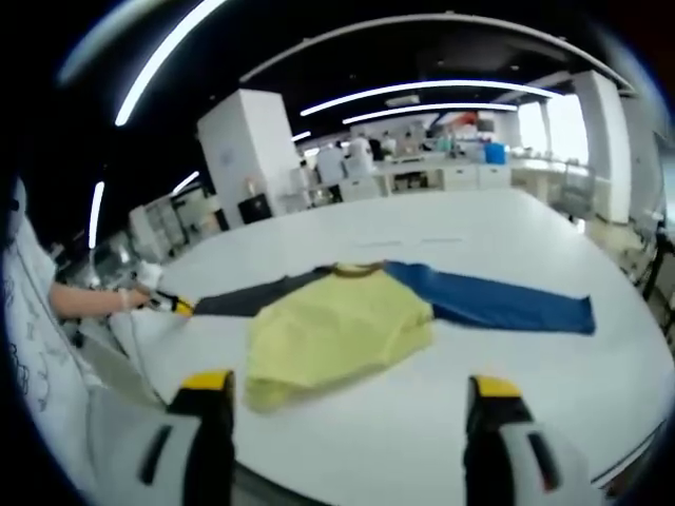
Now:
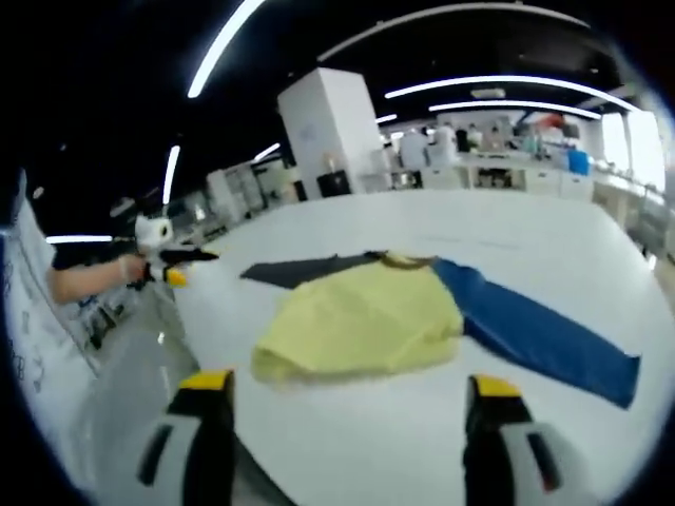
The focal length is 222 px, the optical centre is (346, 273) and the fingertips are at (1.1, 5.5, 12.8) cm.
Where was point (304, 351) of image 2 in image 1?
[296, 370]
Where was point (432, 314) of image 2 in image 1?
[402, 309]
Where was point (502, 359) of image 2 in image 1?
[474, 329]
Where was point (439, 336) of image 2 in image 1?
[415, 325]
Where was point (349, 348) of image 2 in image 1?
[337, 357]
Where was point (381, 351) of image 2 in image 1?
[368, 352]
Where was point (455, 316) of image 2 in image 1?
[422, 306]
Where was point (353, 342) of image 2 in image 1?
[338, 350]
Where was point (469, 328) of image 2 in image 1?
[439, 312]
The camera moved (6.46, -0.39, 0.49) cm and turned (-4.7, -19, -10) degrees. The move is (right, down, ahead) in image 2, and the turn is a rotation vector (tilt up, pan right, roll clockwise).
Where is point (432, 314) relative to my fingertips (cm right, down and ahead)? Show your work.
In image 1: (402, 309)
Lens distortion: too large to triangulate
Depth ≈ 30.6 cm
Right of the camera ≈ 12.7 cm
Down from the camera ≈ 6.1 cm
From the fingertips = (right, down, depth) - fingertips = (12.7, 6.1, 30.6) - (1.1, 5.5, 12.8) = (11.6, 0.6, 17.8) cm
If I closed now, would that point be between the fingertips? no
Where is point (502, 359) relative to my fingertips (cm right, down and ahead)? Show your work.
In image 1: (474, 329)
Lens distortion: too large to triangulate
Depth ≈ 20.7 cm
Right of the camera ≈ 19.0 cm
Down from the camera ≈ 10.6 cm
From the fingertips = (right, down, depth) - fingertips = (19.0, 10.6, 20.7) - (1.1, 5.5, 12.8) = (17.9, 5.1, 7.9) cm
If I closed now, would that point be between the fingertips? no
